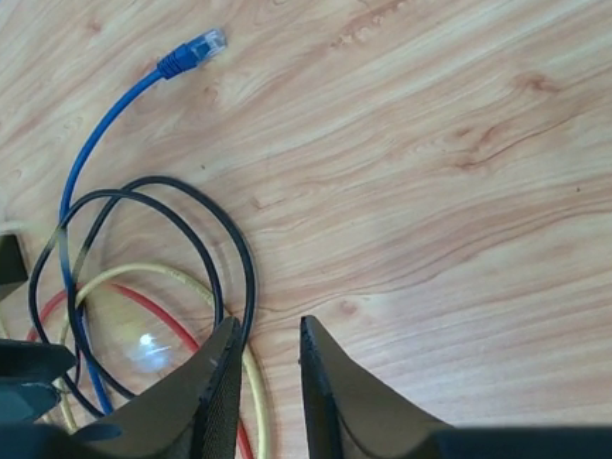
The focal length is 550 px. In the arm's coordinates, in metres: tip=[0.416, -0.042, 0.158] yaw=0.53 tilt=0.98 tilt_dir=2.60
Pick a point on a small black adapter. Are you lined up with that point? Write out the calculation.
Small black adapter: at (9, 263)
Going straight down, the gripper lands at: (442, 287)
Gap right in the picture ≈ -0.364 m
Gap up in the picture ≈ 0.001 m
Picture right, in the arm's axes = (cos(yaw), sin(yaw)) = (cos(0.53), sin(0.53)) = (0.863, 0.506)
Picture up, in the arm's axes = (-sin(yaw), cos(yaw)) = (-0.506, 0.863)
Move = gap right × picture right + gap up × picture up = -0.364 × (0.863, 0.506) + 0.001 × (-0.506, 0.863) = (-0.315, -0.183) m
New position = tip + move = (0.416, -0.042) + (-0.315, -0.183) = (0.101, -0.225) m
Length of the move = √((-0.315)² + (-0.183)²) = 0.364 m
Lined up (within 0.02 m)? 0.364 ≥ 0.02, so no
